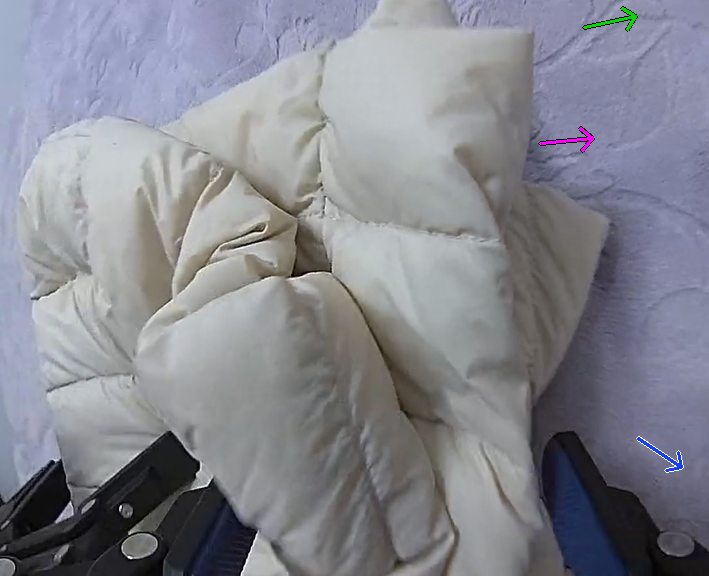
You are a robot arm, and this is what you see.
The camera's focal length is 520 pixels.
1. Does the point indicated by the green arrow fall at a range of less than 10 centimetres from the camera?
nope
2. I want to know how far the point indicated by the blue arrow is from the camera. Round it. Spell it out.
fourteen centimetres
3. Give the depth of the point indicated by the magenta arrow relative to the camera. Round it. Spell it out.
sixteen centimetres
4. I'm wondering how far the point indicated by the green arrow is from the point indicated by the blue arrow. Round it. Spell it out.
sixteen centimetres
